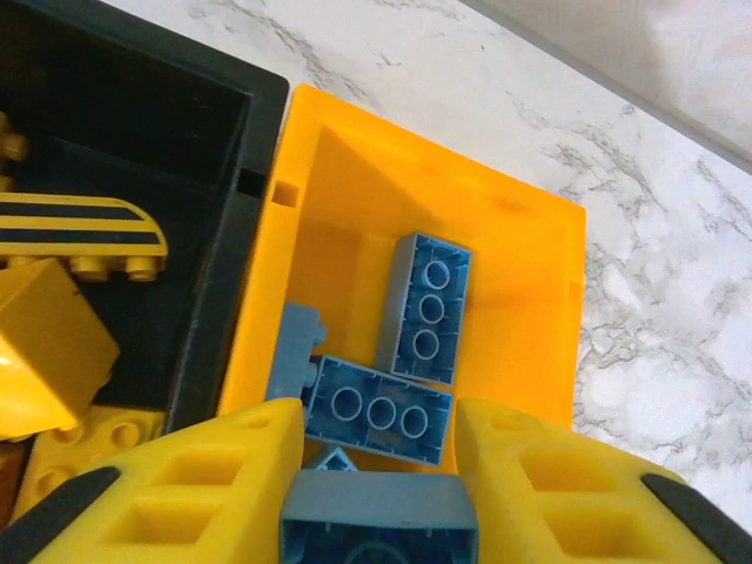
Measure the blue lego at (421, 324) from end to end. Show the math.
Real size ≈ 6.2 cm
Endpoints: (412, 379), (436, 239)
Size in pixels = √((436 − 412)² + (379 − 239)²) = 142 px
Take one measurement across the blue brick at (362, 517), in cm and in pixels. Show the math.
Real size ≈ 3.0 cm
Endpoints: (281, 517), (475, 517)
Size in pixels = 475 − 281 = 194 px
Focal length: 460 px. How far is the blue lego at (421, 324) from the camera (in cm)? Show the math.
Depth = focal length × real size / size in pixels = 460 × 6.2 / 142 = 20.1 cm
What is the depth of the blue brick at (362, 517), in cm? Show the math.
Depth = focal length × real size / size in pixels = 460 × 3.0 / 194 = 7.1 cm
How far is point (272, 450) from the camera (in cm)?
7.1
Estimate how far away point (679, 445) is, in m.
0.301
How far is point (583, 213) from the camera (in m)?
0.178
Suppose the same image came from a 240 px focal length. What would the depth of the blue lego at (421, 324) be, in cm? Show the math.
Depth = focal length × real size / size in pixels = 240 × 6.2 / 142 = 10.5 cm
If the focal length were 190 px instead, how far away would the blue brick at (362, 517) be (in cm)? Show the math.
Depth = focal length × real size / size in pixels = 190 × 3.0 / 194 = 2.9 cm
